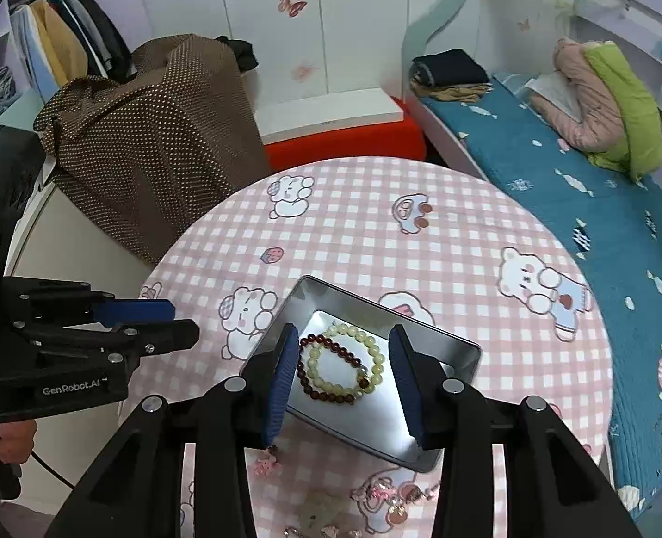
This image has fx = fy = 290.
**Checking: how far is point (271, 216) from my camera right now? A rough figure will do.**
14 inches

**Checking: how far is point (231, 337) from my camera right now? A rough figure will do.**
11 inches

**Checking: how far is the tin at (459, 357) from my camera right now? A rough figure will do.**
8 inches

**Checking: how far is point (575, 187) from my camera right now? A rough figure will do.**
27 inches

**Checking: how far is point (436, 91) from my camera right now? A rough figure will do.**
39 inches

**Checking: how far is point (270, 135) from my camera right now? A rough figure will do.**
41 inches

